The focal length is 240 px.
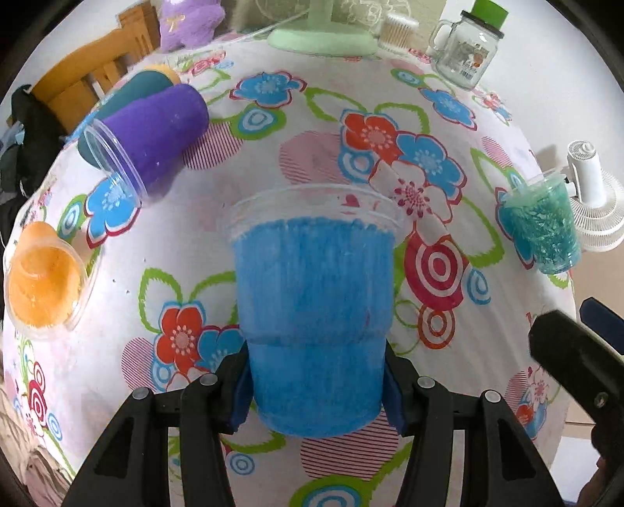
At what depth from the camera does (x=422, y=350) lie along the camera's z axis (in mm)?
130

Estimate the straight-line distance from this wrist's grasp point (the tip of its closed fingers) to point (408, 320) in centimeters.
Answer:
5.7

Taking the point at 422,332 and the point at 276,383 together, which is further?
the point at 422,332

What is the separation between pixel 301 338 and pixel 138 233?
0.148 metres

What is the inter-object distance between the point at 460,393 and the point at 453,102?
13.23 inches

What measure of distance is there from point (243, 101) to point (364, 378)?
0.241 m

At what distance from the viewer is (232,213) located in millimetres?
144

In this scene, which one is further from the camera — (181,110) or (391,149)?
(391,149)

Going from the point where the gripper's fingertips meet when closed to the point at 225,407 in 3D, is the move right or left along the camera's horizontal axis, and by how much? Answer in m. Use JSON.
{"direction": "left", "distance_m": 0.028}

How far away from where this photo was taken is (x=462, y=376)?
126 millimetres

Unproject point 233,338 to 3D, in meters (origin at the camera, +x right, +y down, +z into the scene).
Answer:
(-0.045, 0.037, 0.125)

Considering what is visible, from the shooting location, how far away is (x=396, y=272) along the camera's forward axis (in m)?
0.143

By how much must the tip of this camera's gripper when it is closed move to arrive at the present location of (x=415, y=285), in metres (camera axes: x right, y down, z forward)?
(0.064, -0.026, 0.011)

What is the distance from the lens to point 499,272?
0.493ft

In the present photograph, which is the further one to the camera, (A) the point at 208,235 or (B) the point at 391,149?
(B) the point at 391,149

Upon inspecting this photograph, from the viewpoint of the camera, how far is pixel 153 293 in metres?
0.127

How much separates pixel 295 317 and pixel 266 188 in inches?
4.40

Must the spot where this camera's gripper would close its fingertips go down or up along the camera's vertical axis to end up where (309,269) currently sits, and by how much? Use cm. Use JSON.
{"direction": "up", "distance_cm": 3.5}

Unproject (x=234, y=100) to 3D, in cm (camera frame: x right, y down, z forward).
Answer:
(-7.8, -16.8, 18.2)

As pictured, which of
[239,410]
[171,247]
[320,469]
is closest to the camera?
[239,410]

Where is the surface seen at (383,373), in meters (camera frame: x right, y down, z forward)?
(0.026, 0.039, 0.082)

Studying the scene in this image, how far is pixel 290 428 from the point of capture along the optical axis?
0.222ft

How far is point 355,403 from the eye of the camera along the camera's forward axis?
70 millimetres

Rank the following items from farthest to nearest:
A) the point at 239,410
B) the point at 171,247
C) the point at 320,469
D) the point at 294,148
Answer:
the point at 294,148, the point at 171,247, the point at 320,469, the point at 239,410

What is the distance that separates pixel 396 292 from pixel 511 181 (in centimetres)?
21.0

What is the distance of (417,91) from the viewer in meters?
0.215

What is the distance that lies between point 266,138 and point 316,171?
0.176ft
